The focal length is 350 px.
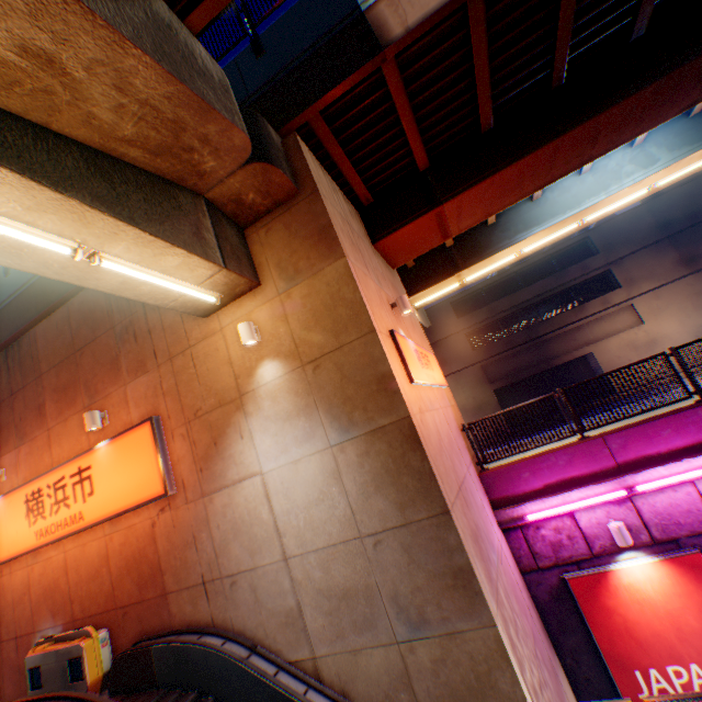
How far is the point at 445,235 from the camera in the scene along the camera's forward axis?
35.9ft

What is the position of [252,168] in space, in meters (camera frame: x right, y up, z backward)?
(-1.74, 3.24, -6.22)

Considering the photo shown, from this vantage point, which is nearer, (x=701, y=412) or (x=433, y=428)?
(x=433, y=428)

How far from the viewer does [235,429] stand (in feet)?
22.4

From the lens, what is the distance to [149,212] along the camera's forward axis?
491cm

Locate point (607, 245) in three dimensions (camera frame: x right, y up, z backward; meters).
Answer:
(19.14, 7.91, -26.23)

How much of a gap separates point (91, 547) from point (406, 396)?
8078mm

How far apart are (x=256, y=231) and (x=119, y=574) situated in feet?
25.9

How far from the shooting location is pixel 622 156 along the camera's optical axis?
12.6m

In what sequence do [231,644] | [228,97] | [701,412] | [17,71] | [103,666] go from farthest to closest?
[701,412], [103,666], [231,644], [228,97], [17,71]

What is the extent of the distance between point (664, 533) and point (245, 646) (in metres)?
8.63

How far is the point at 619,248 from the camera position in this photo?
25.9 m

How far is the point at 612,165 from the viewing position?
12680 mm

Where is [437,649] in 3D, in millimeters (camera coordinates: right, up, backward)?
(1233, -4281, -5027)

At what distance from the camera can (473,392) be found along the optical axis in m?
28.7

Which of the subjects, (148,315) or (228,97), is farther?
(148,315)

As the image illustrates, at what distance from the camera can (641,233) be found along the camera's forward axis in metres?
25.5

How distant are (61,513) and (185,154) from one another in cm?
855

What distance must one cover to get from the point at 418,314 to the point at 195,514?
41.5 ft

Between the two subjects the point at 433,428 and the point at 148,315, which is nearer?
the point at 433,428

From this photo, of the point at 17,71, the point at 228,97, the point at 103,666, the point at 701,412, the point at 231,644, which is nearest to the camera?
the point at 17,71

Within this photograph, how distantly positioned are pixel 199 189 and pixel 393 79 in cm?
452

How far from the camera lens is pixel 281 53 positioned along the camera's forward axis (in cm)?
751
